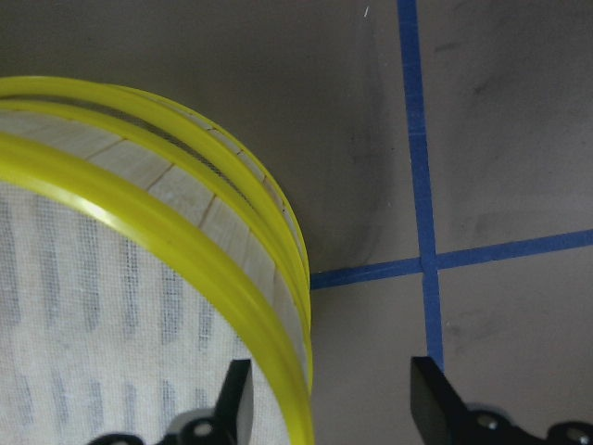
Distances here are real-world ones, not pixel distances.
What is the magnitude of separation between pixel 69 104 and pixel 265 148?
99 millimetres

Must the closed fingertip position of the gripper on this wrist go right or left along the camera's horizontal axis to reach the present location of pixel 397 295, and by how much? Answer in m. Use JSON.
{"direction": "right", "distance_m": 0.047}

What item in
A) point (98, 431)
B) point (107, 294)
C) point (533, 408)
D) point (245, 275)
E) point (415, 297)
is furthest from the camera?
point (533, 408)

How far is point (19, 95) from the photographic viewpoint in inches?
6.56

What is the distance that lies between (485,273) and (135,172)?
0.213 metres

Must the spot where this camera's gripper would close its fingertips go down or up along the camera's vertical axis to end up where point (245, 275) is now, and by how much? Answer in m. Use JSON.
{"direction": "up", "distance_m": 0.044}

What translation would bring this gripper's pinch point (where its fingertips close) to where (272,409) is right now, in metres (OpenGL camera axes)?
(-0.022, -0.014, -0.007)

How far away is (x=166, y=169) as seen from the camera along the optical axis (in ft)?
0.458

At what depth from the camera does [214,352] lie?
16.5 cm

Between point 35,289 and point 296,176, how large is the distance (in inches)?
5.41

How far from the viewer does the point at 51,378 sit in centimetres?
16.3

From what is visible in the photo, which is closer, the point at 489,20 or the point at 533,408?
the point at 489,20

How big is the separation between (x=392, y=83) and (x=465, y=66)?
4.1cm

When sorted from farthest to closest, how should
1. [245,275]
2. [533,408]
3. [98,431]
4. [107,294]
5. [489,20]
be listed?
[533,408] → [489,20] → [98,431] → [107,294] → [245,275]

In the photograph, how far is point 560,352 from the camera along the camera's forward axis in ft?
0.904

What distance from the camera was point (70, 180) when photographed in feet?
0.367

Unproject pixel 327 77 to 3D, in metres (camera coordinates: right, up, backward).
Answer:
(0.014, 0.076, -0.229)

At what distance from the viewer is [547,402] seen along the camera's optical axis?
0.284 m

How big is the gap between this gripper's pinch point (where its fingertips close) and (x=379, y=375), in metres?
0.126

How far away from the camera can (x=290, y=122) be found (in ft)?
0.768

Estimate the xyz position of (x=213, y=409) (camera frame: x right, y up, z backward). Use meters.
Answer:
(-0.025, -0.054, -0.121)

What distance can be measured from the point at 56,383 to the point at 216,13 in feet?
0.606

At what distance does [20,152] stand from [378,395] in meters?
0.243

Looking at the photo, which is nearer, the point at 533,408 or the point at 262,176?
the point at 262,176

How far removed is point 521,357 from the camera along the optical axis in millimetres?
275

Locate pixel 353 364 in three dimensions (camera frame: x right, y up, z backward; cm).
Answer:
(3.2, -9.2, -27.0)
